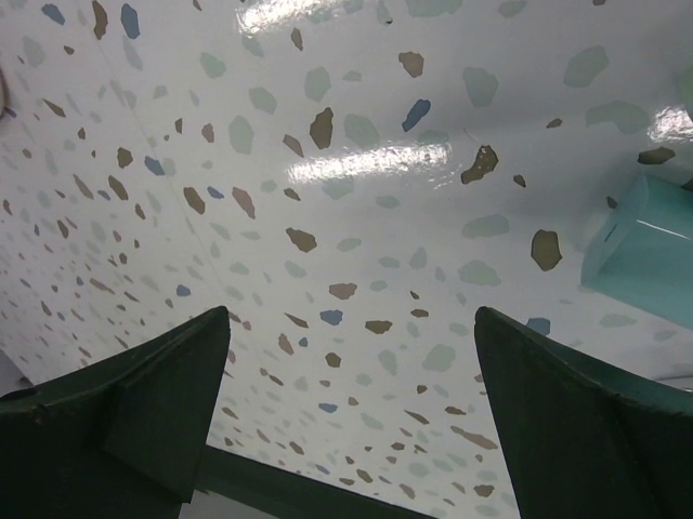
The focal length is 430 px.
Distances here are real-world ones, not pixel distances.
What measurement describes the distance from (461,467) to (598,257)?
20.9 centimetres

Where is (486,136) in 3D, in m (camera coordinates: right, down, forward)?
(0.052, -0.051, 0.168)

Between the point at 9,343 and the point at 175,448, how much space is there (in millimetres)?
715

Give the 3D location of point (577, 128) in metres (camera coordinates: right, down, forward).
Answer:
(0.080, -0.050, 0.152)

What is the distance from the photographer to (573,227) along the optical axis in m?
0.17

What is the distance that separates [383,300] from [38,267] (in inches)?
15.27

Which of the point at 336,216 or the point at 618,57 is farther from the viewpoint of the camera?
the point at 336,216

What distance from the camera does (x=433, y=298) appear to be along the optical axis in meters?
0.23

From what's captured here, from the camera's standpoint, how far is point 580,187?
0.16 m

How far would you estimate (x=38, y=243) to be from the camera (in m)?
0.40

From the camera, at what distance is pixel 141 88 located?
0.761ft

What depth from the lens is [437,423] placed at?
0.29 m

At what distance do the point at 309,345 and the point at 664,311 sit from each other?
0.21 meters

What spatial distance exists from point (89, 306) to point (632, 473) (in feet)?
1.57

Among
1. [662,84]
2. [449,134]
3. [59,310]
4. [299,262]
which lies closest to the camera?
[662,84]

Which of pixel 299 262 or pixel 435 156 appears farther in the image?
pixel 299 262

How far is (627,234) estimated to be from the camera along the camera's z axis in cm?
14.0

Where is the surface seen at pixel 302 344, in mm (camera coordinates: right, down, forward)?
(-37, 55, 302)

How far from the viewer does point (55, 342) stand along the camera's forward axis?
541 mm

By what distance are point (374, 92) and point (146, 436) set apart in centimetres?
14.9

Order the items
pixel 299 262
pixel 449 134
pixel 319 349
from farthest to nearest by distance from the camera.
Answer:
1. pixel 319 349
2. pixel 299 262
3. pixel 449 134

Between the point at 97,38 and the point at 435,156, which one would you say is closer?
the point at 435,156

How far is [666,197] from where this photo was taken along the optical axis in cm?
13.8
